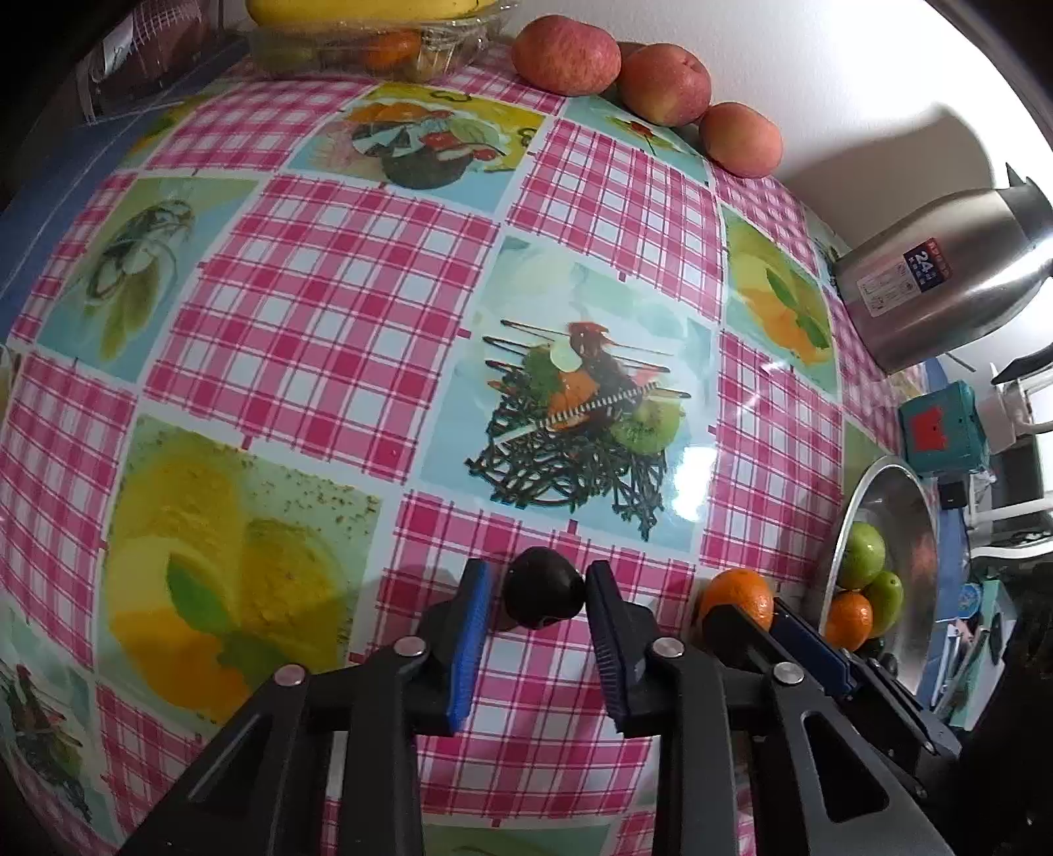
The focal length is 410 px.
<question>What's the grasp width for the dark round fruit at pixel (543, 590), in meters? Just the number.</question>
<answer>0.026</answer>
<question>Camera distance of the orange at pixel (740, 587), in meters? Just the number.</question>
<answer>0.134</answer>
